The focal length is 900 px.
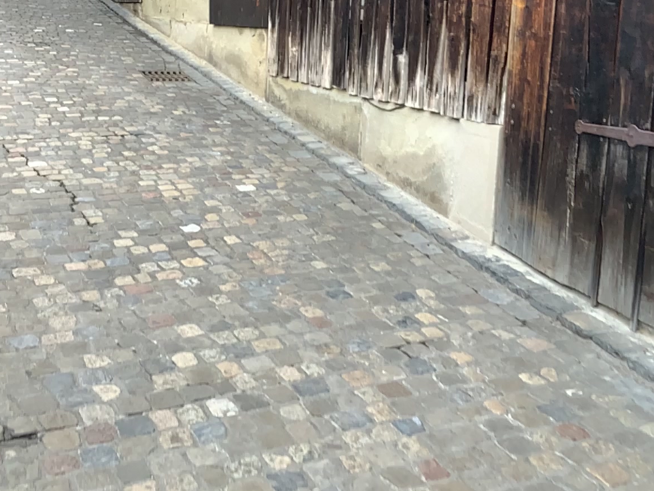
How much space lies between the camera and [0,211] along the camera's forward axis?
4086 mm

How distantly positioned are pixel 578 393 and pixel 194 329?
4.18 ft

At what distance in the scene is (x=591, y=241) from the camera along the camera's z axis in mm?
3514

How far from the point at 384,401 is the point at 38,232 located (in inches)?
74.7

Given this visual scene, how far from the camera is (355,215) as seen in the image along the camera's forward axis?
452 centimetres

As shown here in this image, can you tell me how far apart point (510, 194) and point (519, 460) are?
163 centimetres

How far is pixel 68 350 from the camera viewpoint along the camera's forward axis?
2.92 meters

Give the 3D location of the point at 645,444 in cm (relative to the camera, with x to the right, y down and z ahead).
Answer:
(90, 56, 270)

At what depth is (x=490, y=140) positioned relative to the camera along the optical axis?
13.4 feet

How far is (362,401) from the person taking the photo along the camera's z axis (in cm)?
278

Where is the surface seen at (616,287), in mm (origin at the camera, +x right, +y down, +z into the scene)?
(1051, 150, 3419)

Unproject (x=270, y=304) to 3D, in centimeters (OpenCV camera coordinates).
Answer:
(-21, 22, 341)

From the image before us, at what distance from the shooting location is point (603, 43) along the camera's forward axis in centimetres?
336

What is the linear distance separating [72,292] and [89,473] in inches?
46.7

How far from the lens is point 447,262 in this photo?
157 inches

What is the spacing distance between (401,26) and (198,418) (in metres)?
2.81

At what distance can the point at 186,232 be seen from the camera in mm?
4079
